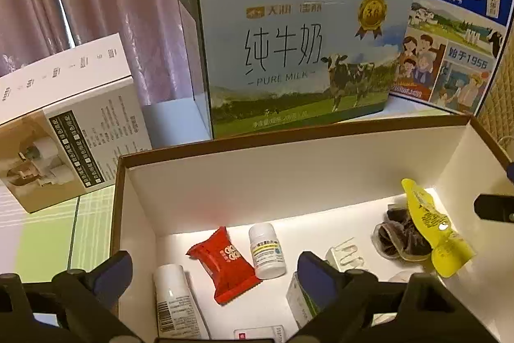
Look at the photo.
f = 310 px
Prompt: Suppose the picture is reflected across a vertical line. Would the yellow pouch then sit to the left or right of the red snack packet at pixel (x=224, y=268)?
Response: Left

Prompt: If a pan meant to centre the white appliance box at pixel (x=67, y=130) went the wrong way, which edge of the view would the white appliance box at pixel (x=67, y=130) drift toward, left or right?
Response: Left

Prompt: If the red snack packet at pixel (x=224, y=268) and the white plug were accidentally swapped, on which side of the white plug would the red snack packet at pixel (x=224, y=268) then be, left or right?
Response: Right

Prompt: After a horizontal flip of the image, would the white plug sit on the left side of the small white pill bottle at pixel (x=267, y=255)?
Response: Yes

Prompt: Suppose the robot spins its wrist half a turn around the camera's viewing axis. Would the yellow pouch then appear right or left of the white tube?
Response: Left

